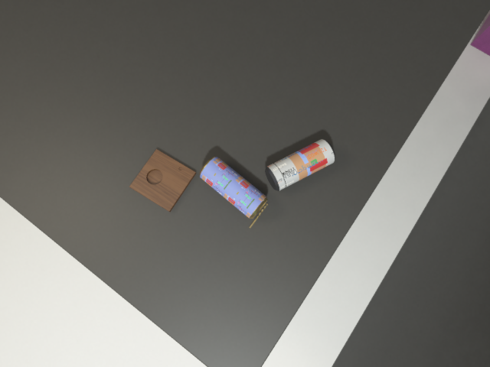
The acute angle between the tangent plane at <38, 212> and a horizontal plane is 0°.
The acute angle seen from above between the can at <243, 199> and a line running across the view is 40°.
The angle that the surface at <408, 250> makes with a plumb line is 0°.
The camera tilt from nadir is 15°.
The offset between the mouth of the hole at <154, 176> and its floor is 0.7 centimetres.
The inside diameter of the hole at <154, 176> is 3.3 centimetres.
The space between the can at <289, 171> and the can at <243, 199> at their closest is 2.4 centimetres.
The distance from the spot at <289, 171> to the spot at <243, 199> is 10.1 centimetres.
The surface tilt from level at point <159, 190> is 0°.
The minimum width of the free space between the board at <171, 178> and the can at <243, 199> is 1.6 centimetres.
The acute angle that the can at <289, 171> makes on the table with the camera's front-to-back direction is 58°.
